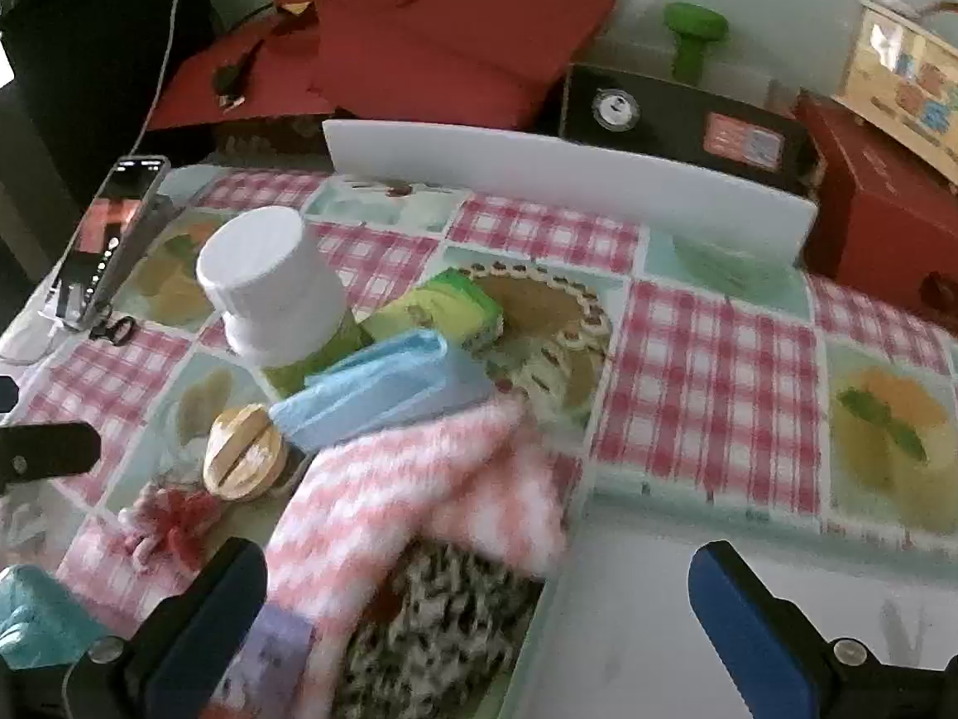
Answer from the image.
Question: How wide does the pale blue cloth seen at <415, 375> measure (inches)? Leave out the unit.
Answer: 1.3

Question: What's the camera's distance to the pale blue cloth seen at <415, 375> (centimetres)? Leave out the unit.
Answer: 18.3

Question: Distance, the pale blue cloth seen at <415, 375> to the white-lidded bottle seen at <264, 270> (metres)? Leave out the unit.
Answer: 0.069

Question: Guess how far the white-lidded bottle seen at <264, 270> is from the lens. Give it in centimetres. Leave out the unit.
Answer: 17.3

